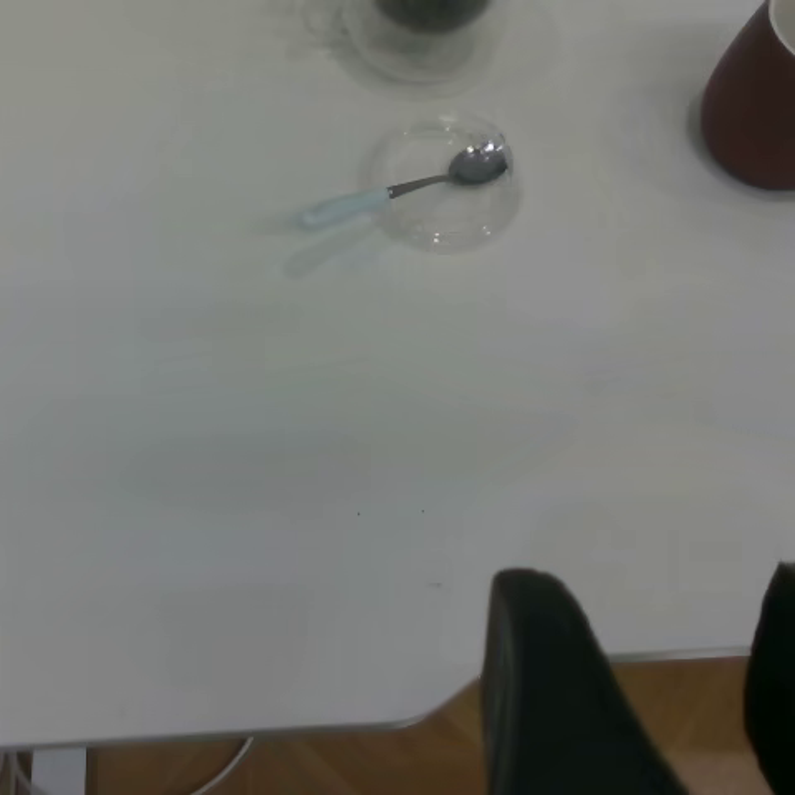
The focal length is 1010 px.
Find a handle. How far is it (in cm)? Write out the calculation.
Position in the image: (333, 211)
Opposite edges: (302, 222), (388, 192)
Span in pixels = sqrt((388 - 302)^2 + (222 - 192)^2) = 91 px
Physical span ≈ 5.1 cm
Depth = focal length * physical span / span in pixels = 1010 * 5.1 / 91 = 56.6 cm
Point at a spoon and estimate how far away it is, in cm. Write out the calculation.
Position in the image: (476, 166)
Opposite edges: (302, 223), (505, 155)
Span in pixels = sqrt((505 - 302)^2 + (223 - 155)^2) = 214 px
Physical span ≈ 12.0 cm
Depth = focal length * physical span / span in pixels = 1010 * 12.0 / 214 = 56.6 cm
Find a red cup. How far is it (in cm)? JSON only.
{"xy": [749, 98], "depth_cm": 53.5}
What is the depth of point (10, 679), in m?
0.447
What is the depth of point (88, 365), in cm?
51.2
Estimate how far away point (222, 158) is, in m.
0.568
